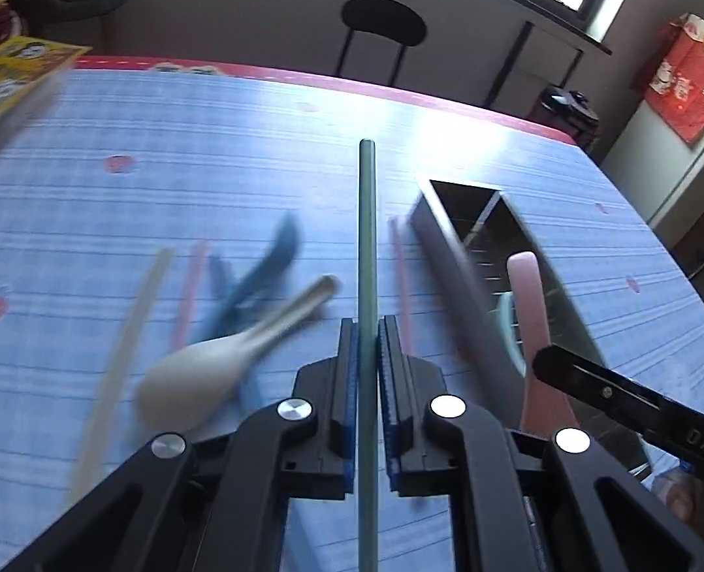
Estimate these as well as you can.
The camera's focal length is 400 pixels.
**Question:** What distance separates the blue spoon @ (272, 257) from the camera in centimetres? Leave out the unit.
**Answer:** 23.7

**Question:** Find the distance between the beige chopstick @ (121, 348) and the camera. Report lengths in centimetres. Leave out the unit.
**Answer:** 19.8

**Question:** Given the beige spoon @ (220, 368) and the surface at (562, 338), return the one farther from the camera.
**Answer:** surface at (562, 338)

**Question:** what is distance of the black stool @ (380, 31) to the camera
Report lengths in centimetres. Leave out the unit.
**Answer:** 93.1

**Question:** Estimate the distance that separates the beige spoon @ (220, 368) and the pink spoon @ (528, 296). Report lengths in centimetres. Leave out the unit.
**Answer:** 15.9

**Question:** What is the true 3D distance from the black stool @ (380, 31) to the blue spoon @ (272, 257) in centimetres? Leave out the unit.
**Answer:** 97.2

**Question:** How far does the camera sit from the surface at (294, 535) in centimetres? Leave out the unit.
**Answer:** 16.9

